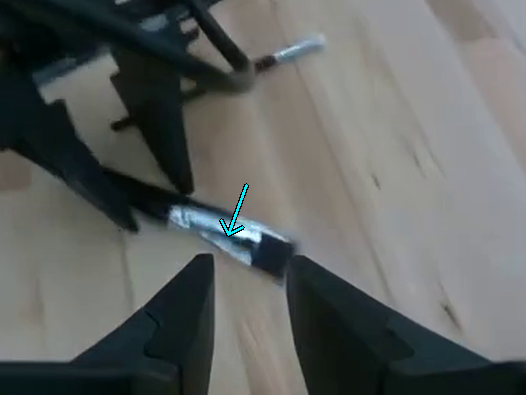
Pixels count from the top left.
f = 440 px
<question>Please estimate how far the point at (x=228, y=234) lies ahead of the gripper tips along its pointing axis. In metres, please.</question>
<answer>0.105</answer>
